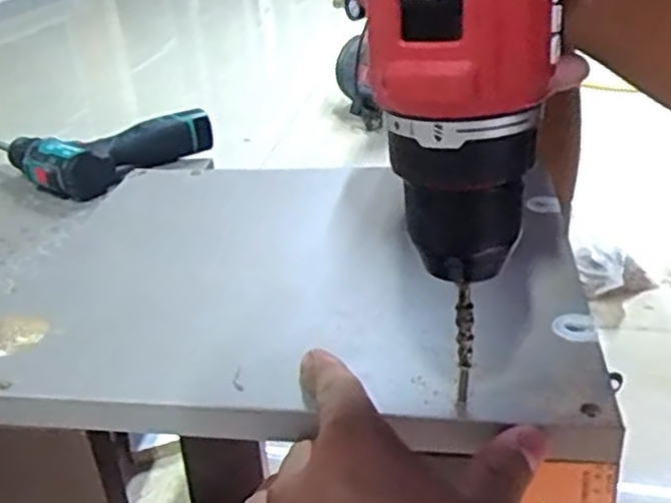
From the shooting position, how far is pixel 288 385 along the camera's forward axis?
0.308 m

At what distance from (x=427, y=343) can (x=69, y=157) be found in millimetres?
551

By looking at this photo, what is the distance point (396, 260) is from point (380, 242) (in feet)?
0.084

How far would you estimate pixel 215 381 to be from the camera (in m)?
0.314

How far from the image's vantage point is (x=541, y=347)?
321mm

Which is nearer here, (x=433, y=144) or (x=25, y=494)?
(x=433, y=144)

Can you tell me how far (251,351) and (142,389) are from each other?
0.052m

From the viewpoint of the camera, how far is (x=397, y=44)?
0.210 meters

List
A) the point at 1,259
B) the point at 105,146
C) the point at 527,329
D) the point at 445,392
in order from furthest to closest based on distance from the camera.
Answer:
the point at 105,146, the point at 1,259, the point at 527,329, the point at 445,392

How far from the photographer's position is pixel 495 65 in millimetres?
206

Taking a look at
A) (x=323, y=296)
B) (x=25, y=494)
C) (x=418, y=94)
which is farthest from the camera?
(x=25, y=494)

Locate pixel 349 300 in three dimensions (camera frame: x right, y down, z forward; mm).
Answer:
(7, 25, 371)

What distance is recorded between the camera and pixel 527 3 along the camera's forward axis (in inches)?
8.03

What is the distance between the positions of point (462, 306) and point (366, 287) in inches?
4.36

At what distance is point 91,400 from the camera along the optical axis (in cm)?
30.8

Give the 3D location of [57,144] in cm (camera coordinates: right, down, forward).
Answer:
(-29.3, -11.3, 76.1)

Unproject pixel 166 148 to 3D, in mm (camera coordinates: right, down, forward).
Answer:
(-193, -118, 834)

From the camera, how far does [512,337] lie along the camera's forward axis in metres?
0.326

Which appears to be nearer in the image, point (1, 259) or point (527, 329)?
point (527, 329)

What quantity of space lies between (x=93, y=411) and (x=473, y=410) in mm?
158

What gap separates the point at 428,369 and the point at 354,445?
8.8cm

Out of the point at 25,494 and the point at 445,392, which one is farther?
the point at 25,494

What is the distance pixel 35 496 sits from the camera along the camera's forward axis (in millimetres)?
433
